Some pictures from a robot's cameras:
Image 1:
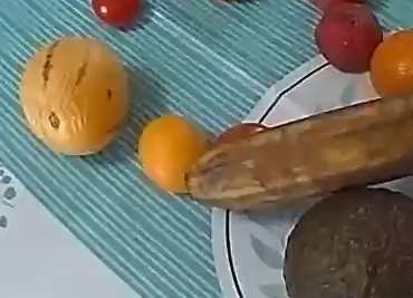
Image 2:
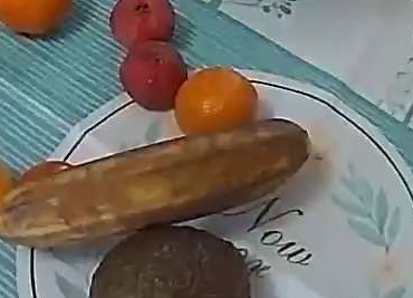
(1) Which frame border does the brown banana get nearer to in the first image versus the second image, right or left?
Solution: Right.
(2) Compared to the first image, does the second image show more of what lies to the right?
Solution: Yes.
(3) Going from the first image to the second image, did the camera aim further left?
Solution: No.
